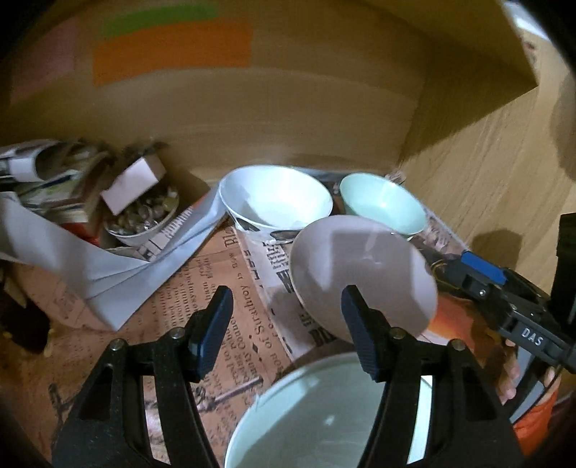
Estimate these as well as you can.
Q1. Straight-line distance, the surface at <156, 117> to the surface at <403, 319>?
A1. approximately 36.5 centimeters

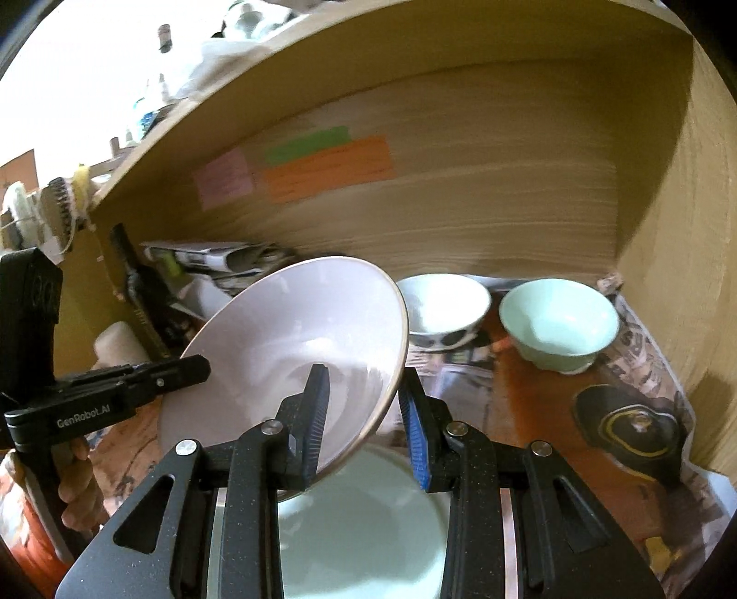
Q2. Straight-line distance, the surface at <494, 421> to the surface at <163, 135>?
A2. approximately 40.6 centimeters

